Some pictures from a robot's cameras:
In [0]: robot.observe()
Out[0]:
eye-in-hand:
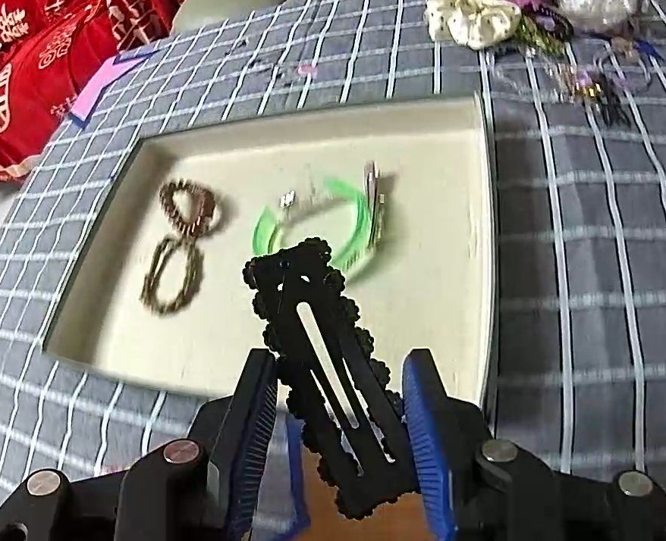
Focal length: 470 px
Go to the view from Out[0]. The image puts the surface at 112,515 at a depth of 67 mm.
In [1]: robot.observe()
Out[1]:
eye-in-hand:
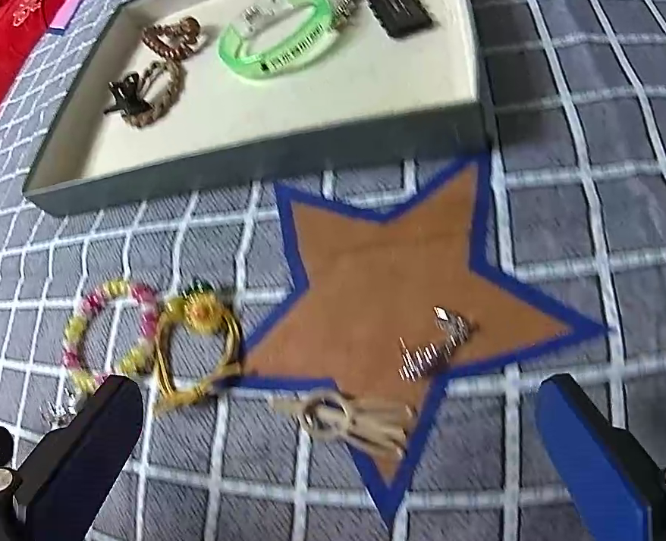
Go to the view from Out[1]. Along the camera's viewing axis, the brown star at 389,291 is 187 mm out.
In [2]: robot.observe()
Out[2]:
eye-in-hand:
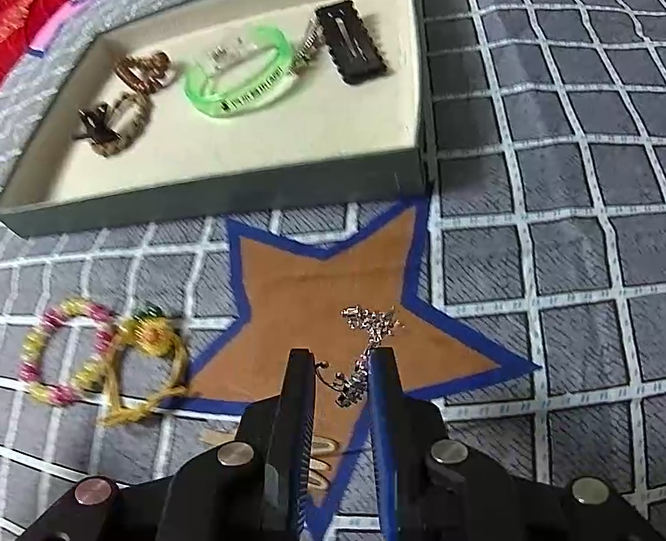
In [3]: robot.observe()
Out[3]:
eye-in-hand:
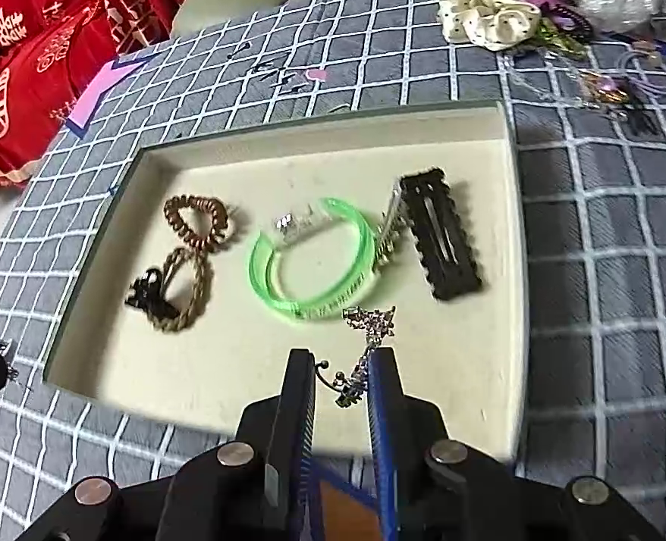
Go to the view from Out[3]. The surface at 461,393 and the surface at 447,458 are 150 mm apart.
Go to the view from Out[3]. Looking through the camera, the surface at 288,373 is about 109 mm away.
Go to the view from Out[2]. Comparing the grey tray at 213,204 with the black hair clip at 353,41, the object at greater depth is the black hair clip.
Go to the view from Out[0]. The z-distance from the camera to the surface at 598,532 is 63 mm.
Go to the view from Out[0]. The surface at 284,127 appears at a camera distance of 342 mm.
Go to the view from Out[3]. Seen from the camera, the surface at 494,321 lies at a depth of 231 mm.
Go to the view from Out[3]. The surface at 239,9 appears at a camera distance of 702 mm.
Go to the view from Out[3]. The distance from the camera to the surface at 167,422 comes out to 260 mm.
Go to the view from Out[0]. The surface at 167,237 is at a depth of 331 mm.
